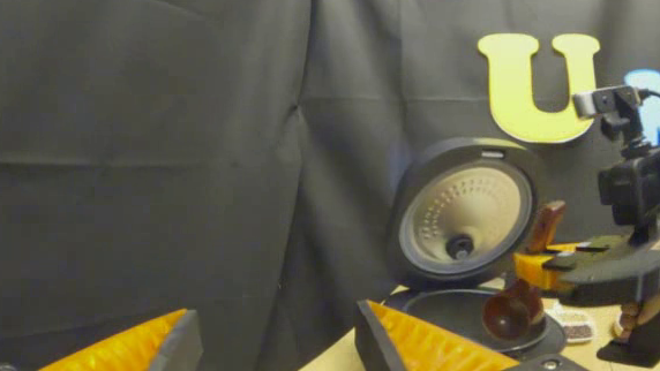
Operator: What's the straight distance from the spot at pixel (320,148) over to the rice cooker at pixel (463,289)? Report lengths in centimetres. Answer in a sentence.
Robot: Taking depth into account, the spot at pixel (320,148) and the rice cooker at pixel (463,289) are 66.5cm apart.
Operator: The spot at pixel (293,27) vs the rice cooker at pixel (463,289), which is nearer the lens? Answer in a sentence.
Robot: Of the spot at pixel (293,27) and the rice cooker at pixel (463,289), the lower depth value goes to the rice cooker at pixel (463,289).
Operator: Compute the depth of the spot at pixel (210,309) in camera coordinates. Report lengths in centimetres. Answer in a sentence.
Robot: In camera coordinates, the spot at pixel (210,309) has a depth of 91.4cm.
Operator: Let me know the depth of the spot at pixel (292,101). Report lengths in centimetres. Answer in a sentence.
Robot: The depth of the spot at pixel (292,101) is 109.1cm.
